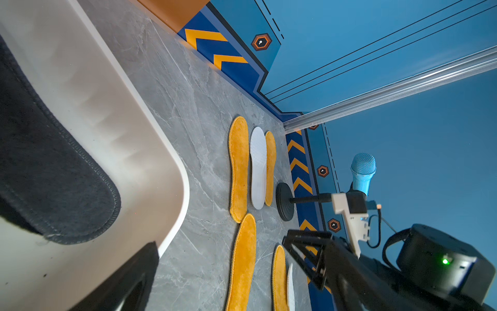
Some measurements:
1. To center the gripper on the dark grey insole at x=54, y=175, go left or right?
The answer is left.
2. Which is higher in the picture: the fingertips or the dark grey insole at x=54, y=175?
The dark grey insole at x=54, y=175 is higher in the picture.
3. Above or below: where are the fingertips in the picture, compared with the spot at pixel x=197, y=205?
The fingertips appear below the spot at pixel x=197, y=205 in the picture.
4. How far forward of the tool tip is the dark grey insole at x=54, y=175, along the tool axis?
2.3 in in the pointing direction.
